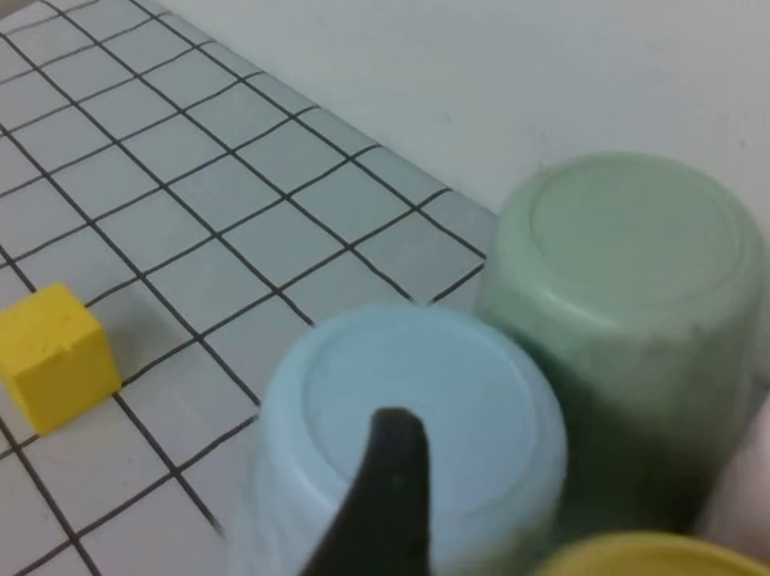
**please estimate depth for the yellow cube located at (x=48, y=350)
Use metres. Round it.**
0.34 metres

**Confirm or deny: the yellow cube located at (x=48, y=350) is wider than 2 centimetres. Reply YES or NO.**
YES

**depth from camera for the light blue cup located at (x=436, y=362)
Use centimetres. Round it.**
20 centimetres

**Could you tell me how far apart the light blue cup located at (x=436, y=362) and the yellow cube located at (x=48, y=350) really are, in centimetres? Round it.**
20 centimetres

